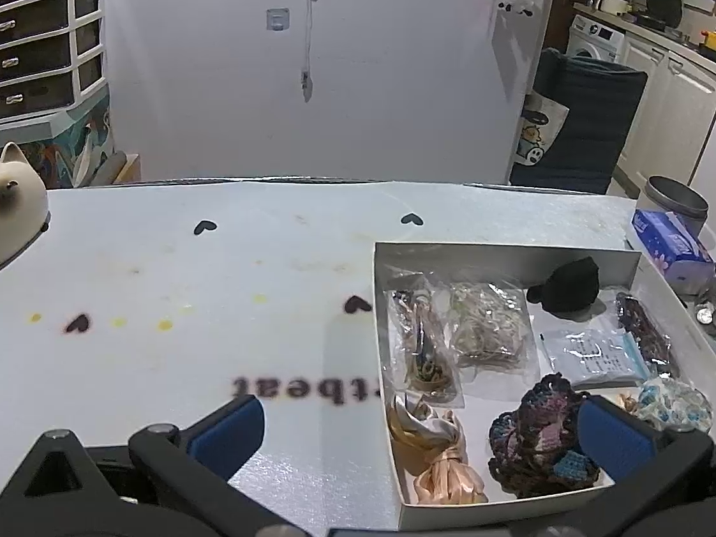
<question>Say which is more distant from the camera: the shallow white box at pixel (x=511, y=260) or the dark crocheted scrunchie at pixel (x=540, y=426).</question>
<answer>the shallow white box</answer>
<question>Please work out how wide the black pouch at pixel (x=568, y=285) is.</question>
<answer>~7.4 cm</answer>
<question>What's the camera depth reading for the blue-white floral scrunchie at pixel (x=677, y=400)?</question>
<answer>~34.7 cm</answer>
